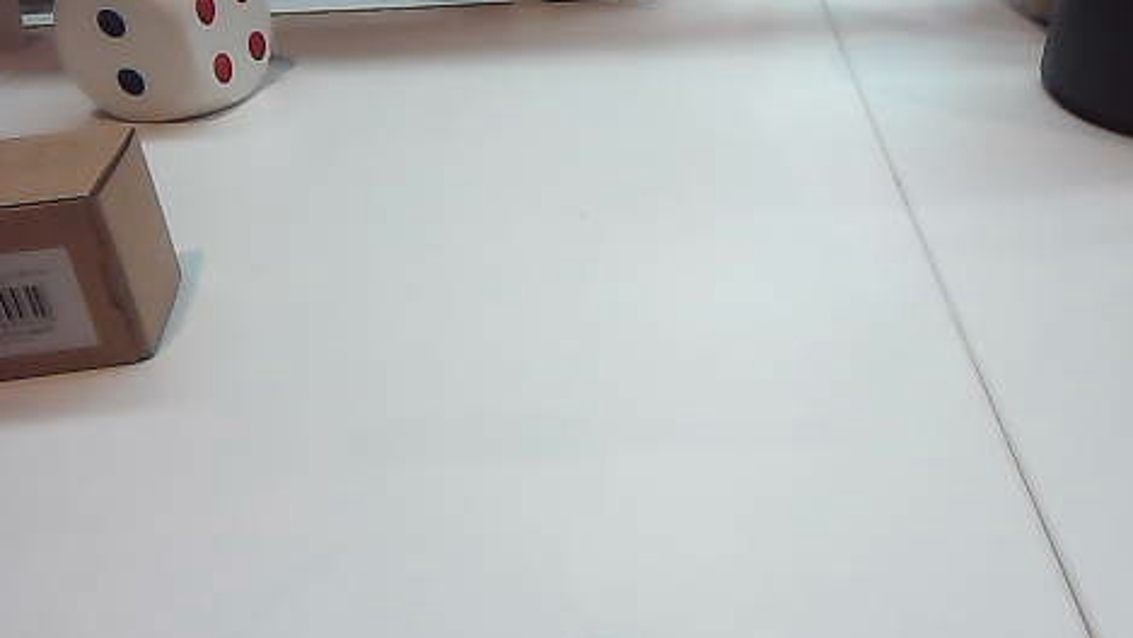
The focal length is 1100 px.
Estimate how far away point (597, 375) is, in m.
0.38
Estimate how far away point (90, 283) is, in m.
0.38
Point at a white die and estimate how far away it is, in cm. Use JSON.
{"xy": [163, 32], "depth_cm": 56.8}
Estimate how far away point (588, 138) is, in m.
0.56
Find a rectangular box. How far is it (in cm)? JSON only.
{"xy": [39, 262], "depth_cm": 37.5}
